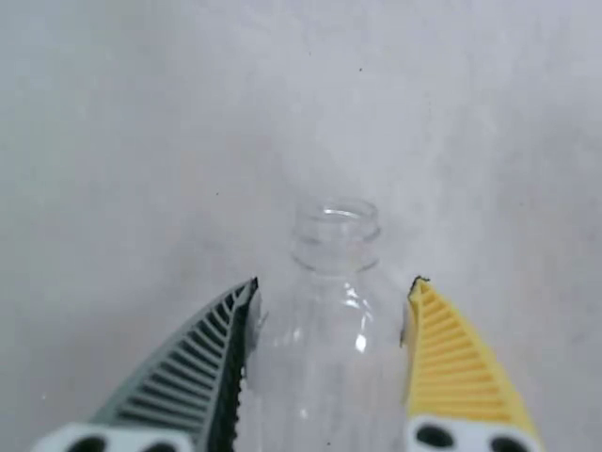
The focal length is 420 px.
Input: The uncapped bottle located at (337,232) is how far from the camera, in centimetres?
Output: 15 cm or so.
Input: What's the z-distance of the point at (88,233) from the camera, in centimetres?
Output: Estimated at 17 cm.
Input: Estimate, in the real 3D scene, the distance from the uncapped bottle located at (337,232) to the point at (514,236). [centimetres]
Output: Estimated: 6 cm.
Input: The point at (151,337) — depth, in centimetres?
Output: Looks like 17 cm.
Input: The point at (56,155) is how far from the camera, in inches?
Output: It's about 7 in away.
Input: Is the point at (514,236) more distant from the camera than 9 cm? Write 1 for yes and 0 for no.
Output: 1
